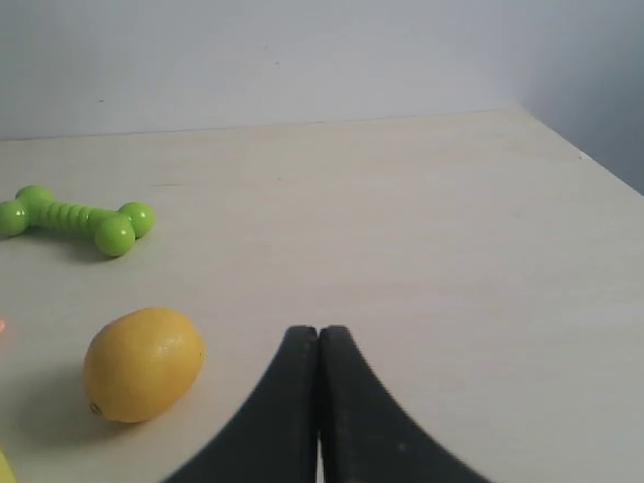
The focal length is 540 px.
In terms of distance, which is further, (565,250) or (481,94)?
(481,94)

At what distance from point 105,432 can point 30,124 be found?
1.505ft

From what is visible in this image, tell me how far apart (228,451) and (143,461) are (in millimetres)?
257

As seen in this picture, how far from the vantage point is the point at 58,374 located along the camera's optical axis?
345mm

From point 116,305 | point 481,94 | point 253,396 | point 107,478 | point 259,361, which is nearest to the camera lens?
point 253,396

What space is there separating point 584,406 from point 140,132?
0.550 m

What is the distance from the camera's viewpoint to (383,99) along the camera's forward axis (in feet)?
2.254

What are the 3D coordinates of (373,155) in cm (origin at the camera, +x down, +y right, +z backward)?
(-9.8, 5.9, -61.4)

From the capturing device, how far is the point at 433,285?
425 millimetres

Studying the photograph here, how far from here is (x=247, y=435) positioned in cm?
7.6

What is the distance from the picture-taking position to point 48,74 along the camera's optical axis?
23.60 inches

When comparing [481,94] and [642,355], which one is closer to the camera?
[642,355]

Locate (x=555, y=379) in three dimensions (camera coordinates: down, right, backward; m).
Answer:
(0.086, 0.147, -0.352)

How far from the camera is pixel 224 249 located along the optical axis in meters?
0.459

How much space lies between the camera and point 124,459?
299mm

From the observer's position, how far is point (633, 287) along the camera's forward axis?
0.430m

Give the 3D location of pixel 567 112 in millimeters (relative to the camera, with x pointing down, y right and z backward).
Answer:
(-177, 336, -747)

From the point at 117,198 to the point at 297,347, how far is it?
0.471 metres

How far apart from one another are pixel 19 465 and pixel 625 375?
1.184ft

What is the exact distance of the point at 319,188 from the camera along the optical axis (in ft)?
1.804

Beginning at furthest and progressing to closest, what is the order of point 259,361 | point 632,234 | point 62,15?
point 62,15 > point 632,234 > point 259,361

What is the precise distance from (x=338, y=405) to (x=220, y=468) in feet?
0.077

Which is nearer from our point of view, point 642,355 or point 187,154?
point 642,355
